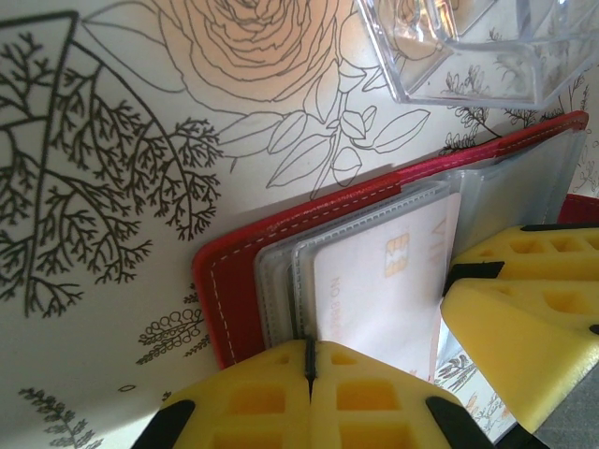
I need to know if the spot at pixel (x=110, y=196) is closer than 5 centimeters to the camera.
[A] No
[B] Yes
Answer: A
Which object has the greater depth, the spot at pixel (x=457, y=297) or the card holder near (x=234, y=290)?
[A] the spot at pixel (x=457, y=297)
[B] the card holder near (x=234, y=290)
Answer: A
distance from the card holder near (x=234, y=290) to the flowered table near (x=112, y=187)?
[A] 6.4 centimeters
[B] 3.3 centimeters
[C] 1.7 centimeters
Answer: B
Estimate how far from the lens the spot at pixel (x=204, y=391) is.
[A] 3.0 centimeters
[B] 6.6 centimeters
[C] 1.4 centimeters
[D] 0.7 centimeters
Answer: B
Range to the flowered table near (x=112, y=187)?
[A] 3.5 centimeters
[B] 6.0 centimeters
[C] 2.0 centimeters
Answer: B
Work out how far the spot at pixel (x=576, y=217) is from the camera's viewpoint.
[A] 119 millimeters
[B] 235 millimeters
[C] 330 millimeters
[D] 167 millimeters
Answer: D
